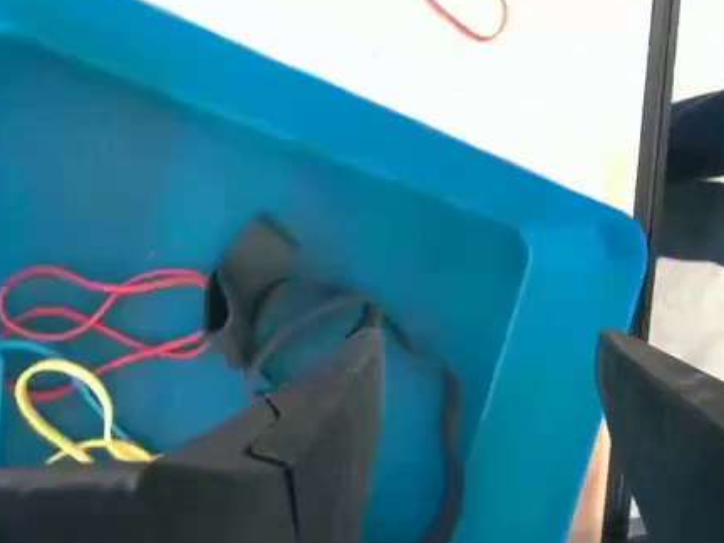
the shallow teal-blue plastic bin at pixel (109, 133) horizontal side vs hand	Left.
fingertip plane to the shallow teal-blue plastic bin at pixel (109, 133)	9 cm.
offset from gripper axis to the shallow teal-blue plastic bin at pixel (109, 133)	13 cm left, 3 cm up.
